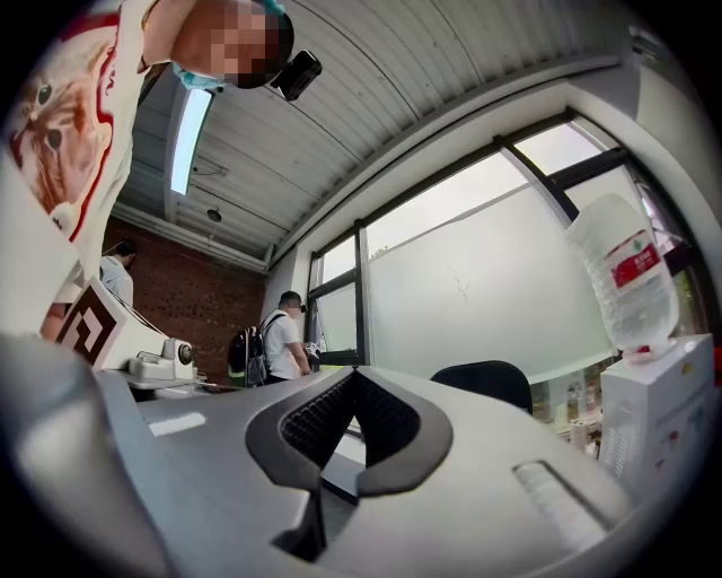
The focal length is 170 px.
Question: Identify the one closer to the camera: the surface at (256,303) or the chair located at (486,381).
Answer: the chair located at (486,381)

Question: depth from camera for the surface at (366,303)
(Unit: centimeters) Roughly is fine. Don't use digits.
Answer: one hundred fifty centimetres

Question: Give me the depth of the surface at (354,276). (Unit: centimeters) Roughly is fine. Don't use digits.
Answer: one hundred seventy-two centimetres

